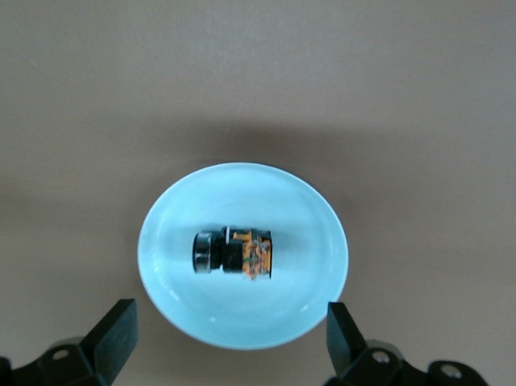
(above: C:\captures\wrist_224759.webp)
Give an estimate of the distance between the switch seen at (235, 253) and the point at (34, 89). Measured in 3D, the distance from the switch seen at (235, 253) to the point at (34, 89) is 212 mm.
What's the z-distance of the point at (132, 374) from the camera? The point at (132, 374) lies at roughly 349 mm from the camera.
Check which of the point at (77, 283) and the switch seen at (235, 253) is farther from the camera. Measured from the camera, the farther of the point at (77, 283) and the switch seen at (235, 253) is the point at (77, 283).
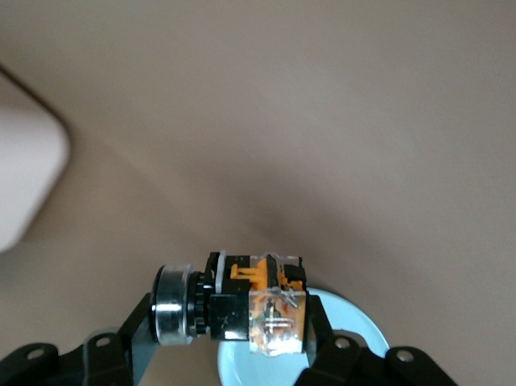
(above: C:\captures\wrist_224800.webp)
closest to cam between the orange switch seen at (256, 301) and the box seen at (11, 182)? Comparing the orange switch seen at (256, 301) and the box seen at (11, 182), the smaller distance from the camera belongs to the orange switch.
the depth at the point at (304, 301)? Seen from the camera, the point at (304, 301) lies at a depth of 137 mm.
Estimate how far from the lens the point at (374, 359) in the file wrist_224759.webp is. Measured from the camera, the point at (374, 359) in the file wrist_224759.webp is 103 mm away.
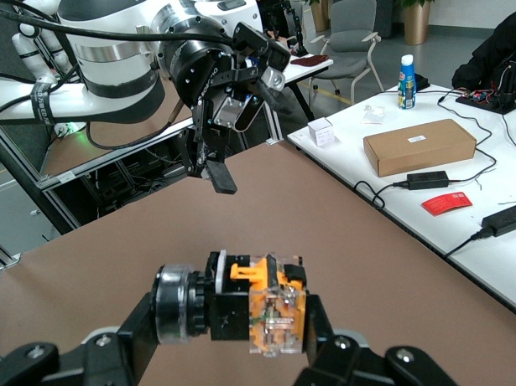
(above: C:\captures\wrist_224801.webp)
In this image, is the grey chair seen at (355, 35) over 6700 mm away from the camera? No.
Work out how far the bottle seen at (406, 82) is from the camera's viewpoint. Seen from the camera, the bottle seen at (406, 82) lies at a depth of 1277 mm.
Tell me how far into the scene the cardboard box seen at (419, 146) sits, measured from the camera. Relative to the camera, the cardboard box seen at (419, 146) sits at a depth of 1007 mm.
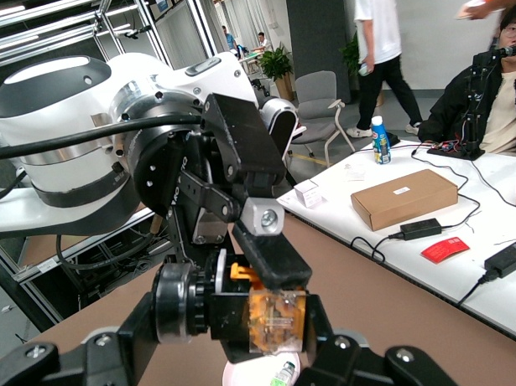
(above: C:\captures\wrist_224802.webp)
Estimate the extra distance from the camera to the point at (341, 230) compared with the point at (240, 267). Taking the point at (240, 267) as the reference, the point at (341, 230) is farther away by 960 mm.
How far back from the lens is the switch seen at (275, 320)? The photo places the switch seen at (275, 320) at a depth of 135 mm.
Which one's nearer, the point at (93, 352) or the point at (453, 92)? Between the point at (453, 92) and the point at (93, 352), the nearer to the camera turns out to be the point at (93, 352).
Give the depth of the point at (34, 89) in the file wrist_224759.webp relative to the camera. Looking through the camera, the point at (34, 89) in the file wrist_224759.webp is about 261 mm away.
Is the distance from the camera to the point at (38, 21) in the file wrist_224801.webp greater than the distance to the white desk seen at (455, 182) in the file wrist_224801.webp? No.
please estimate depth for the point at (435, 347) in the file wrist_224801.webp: The point at (435, 347) in the file wrist_224801.webp appears at a camera distance of 614 mm.
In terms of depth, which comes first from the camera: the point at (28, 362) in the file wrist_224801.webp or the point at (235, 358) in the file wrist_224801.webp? From the camera's viewpoint, the closer of the point at (28, 362) in the file wrist_224801.webp and the point at (235, 358) in the file wrist_224801.webp is the point at (28, 362) in the file wrist_224801.webp.
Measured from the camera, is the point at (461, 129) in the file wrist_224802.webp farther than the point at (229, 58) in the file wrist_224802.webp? Yes.
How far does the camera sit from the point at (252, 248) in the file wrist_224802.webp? The point at (252, 248) in the file wrist_224802.webp appears at a camera distance of 147 mm.
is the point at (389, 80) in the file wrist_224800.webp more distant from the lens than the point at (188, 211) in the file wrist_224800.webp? No.
